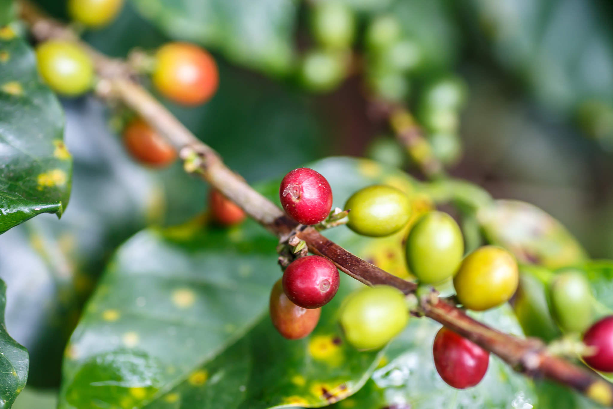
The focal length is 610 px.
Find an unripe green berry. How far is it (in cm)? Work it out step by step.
Position in the image: (373, 316)
Endpoints: (344, 333), (404, 297)
Size in the image = sqrt((404 - 344)^2 + (333 - 297)^2) = 70 px
True size ≈ 1.5 cm
Distance = focal length * true size / size in the image = 610 * 1.5 / 70 = 13.1 cm
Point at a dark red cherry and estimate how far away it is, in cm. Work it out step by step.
Position in the image: (459, 359)
Endpoints: (436, 333), (480, 381)
Size in the image = sqrt((480 - 436)^2 + (381 - 333)^2) = 65 px
True size ≈ 1.4 cm
Distance = focal length * true size / size in the image = 610 * 1.4 / 65 = 13.1 cm
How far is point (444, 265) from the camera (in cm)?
13.6
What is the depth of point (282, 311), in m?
0.14
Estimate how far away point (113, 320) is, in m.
0.18
